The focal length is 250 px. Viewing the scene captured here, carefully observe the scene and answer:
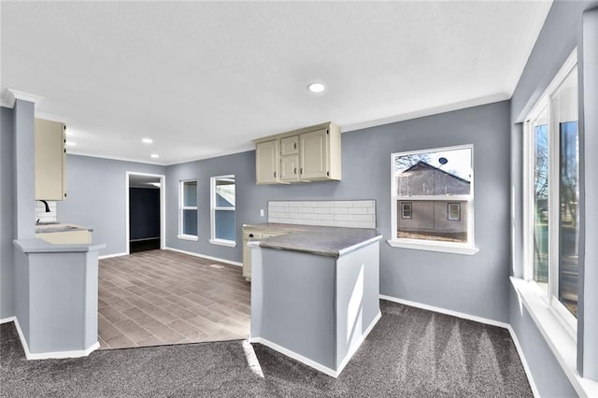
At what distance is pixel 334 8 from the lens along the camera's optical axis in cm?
137

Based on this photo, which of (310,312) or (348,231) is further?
(348,231)

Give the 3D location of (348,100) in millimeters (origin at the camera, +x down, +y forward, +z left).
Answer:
(-1019, 2631, -517)

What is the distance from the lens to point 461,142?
2.76 metres

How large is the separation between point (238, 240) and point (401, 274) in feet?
10.4

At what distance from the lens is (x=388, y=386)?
1.75 metres

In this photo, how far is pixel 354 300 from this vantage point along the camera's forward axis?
2127 millimetres

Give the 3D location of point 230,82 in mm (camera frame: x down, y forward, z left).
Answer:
(-1019, 2230, 602)

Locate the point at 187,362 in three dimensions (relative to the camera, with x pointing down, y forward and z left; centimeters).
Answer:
(128, 200, 88)

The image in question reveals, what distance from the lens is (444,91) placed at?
2.42 metres

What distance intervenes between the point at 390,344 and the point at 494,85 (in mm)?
2514

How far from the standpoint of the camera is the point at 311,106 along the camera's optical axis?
111 inches

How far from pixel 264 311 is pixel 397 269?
1.78 meters

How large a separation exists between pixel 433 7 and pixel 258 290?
7.58 ft

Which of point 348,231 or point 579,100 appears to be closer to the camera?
point 579,100

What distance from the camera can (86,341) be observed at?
209 centimetres

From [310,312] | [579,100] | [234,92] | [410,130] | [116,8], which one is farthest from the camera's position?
[410,130]

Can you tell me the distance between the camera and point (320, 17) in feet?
4.71

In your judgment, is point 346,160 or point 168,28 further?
point 346,160

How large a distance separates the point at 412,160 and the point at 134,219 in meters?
9.19

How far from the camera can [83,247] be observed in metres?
2.05

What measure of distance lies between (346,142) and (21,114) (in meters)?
3.55

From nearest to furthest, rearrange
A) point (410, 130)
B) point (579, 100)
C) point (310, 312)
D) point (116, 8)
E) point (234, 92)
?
point (579, 100) < point (116, 8) < point (310, 312) < point (234, 92) < point (410, 130)
